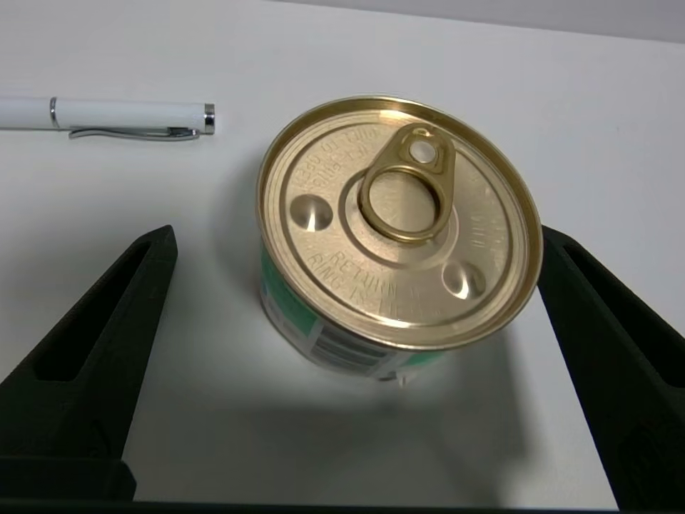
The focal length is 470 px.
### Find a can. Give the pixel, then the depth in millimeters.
(399, 220), 111mm

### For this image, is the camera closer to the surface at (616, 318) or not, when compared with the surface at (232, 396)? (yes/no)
yes

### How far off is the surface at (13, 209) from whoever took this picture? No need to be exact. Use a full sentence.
Measured from the camera, the surface at (13, 209) is 130mm away.

